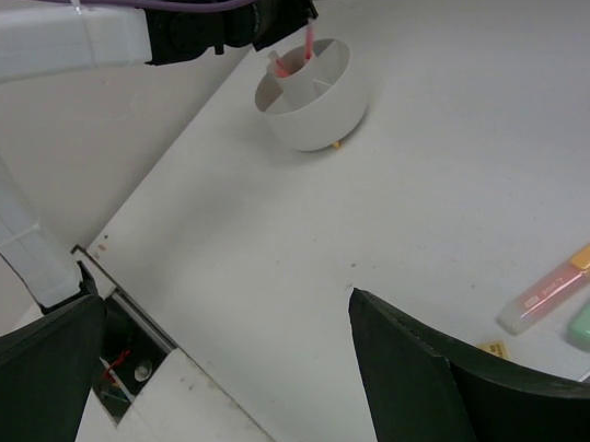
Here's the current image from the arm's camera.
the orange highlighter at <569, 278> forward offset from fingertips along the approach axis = 13.1 centimetres
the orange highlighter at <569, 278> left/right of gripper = right
